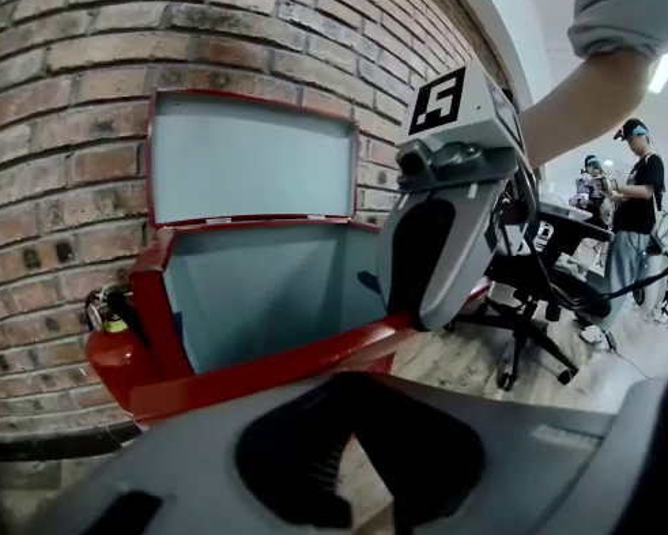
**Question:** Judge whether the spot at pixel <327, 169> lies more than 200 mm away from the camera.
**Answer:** yes

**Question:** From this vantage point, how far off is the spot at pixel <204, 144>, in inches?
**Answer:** 10.4 in

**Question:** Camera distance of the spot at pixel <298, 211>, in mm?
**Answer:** 394 mm

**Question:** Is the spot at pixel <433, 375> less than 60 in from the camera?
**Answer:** yes

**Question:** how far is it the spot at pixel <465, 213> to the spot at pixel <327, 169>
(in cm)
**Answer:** 34.4 cm

